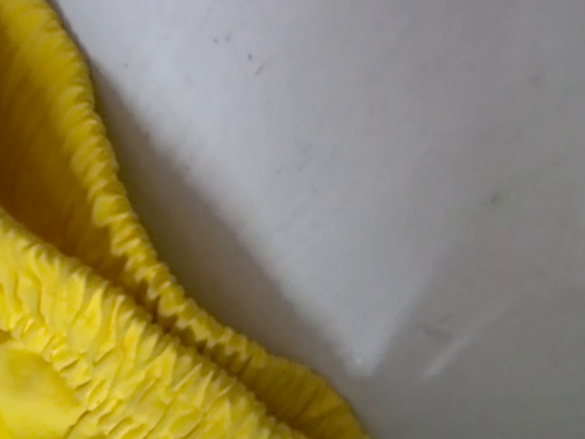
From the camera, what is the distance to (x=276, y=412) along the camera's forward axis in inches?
3.90

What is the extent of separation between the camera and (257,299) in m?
0.100

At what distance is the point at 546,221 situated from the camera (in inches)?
2.46

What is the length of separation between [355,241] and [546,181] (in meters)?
0.034

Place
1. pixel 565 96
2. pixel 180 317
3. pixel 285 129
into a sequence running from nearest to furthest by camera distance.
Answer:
pixel 565 96, pixel 285 129, pixel 180 317

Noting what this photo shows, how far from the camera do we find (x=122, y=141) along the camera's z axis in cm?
10.8

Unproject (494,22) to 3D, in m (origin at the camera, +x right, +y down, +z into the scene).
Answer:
(0.028, -0.025, 0.060)

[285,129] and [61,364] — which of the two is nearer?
[285,129]

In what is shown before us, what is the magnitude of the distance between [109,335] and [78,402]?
3.6cm

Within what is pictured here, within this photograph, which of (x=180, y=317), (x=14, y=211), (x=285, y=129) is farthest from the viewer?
(x=14, y=211)

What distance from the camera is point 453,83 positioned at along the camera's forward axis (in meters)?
0.065

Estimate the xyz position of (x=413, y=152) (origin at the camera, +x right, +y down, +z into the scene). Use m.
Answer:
(0.020, -0.010, 0.071)

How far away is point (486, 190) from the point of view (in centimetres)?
6.6

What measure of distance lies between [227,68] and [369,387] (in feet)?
0.215

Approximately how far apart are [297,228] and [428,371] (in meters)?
0.037

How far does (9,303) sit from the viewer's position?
12.5cm

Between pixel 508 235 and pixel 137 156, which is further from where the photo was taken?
pixel 137 156

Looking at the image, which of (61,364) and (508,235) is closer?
(508,235)

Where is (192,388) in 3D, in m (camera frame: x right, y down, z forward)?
(-0.022, 0.036, 0.101)

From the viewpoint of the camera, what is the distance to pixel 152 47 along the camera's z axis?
95 mm

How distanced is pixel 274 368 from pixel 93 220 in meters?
0.055

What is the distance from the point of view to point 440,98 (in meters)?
0.067
